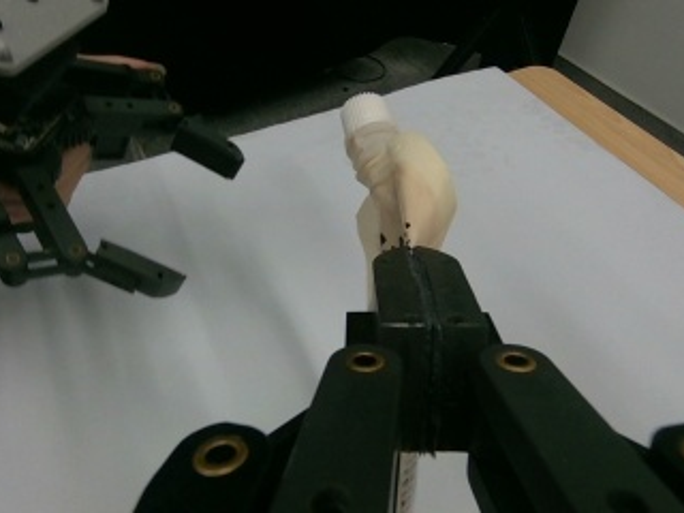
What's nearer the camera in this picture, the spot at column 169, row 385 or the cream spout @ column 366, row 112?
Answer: The cream spout @ column 366, row 112 is in front.
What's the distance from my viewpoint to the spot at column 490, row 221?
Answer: It's roughly 35.5 cm from the lens.
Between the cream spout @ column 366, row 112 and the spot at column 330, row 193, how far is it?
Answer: My estimate is 24.1 cm.
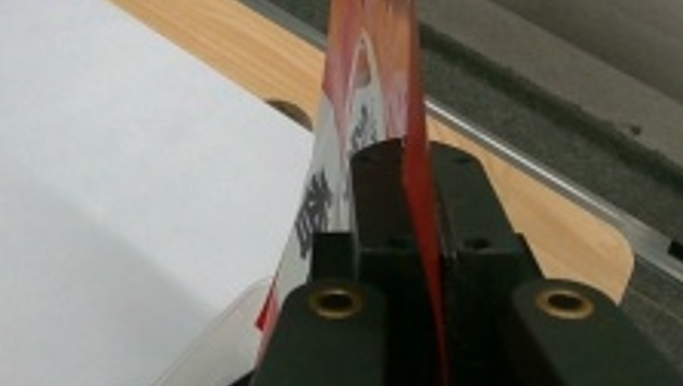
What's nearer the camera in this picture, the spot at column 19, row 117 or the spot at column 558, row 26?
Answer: The spot at column 19, row 117 is in front.
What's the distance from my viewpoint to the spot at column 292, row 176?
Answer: It's roughly 40.4 cm from the lens.
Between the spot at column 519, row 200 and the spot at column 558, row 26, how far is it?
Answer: My estimate is 126.4 cm.
